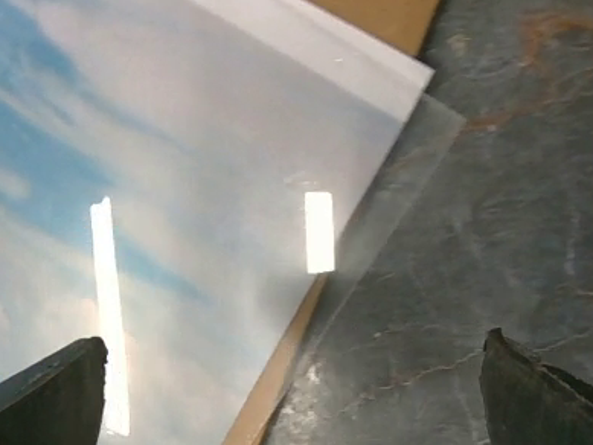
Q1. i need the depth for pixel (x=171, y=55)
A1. That's 19.4cm.

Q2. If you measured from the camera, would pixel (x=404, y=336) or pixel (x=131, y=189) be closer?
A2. The nearer one is pixel (x=404, y=336).

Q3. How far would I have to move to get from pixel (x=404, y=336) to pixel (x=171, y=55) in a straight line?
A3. Somewhere around 10.4cm.

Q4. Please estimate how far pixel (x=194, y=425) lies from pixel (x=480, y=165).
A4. I get 11.4cm.

